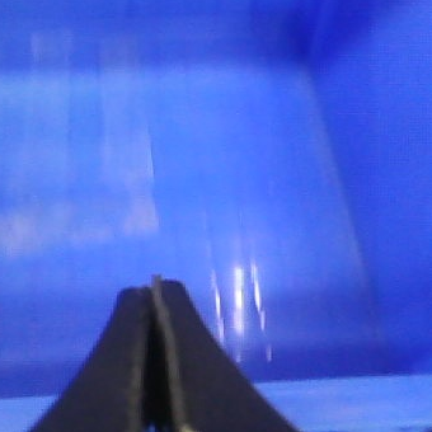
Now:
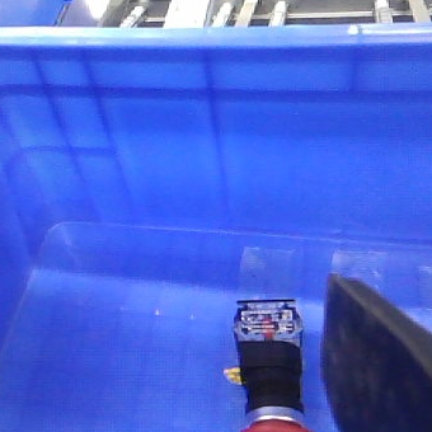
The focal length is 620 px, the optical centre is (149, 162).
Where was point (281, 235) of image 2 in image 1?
out of view
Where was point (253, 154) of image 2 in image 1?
out of view
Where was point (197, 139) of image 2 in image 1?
out of view
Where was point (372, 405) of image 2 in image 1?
on the gripper
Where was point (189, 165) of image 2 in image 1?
out of view
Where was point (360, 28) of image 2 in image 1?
out of view
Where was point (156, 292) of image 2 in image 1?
out of view
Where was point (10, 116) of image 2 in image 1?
out of view
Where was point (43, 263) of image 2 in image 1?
out of view
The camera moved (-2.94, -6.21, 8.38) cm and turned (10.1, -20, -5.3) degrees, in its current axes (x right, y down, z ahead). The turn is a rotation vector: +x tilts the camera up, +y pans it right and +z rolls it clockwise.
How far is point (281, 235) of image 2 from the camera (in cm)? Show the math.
In image 1: out of view, so can't triangulate
Depth by eye: about 38.8 cm
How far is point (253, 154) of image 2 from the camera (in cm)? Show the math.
In image 1: out of view, so can't triangulate
Depth by eye: about 33.9 cm
